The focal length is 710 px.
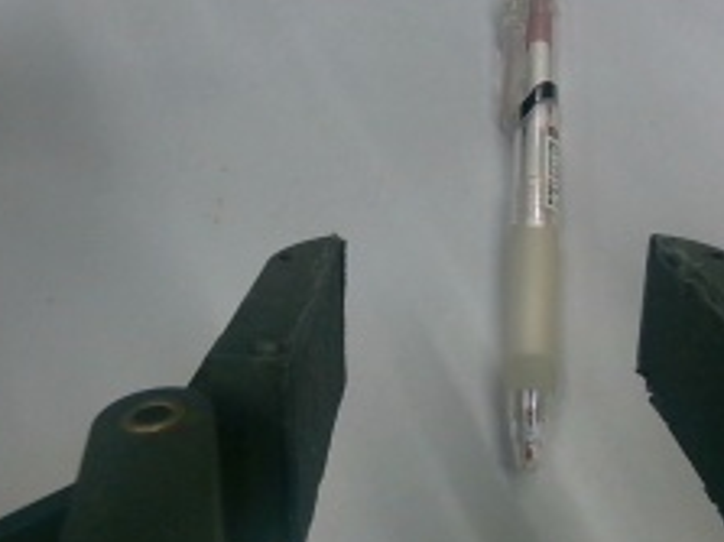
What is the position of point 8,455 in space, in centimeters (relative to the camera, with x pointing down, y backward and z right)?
(4.1, -16.4, -7.7)

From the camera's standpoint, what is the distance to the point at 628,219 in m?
0.168

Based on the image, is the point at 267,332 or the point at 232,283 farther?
the point at 232,283

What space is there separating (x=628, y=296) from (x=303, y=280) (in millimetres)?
98

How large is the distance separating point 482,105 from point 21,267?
12.4cm

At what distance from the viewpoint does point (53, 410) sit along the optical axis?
0.549 feet

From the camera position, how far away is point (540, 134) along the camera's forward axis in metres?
0.171

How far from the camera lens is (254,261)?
0.576ft

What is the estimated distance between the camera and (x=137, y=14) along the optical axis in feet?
0.701

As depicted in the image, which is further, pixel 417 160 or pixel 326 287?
pixel 417 160

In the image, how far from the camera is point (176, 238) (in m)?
0.181

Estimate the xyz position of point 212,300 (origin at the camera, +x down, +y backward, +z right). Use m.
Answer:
(0.007, -0.173, -0.035)

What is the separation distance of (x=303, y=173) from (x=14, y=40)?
0.101 m

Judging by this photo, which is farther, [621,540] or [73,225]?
[73,225]

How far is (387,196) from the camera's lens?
17.8cm

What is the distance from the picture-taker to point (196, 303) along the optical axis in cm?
17.3

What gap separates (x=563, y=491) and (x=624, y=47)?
121mm
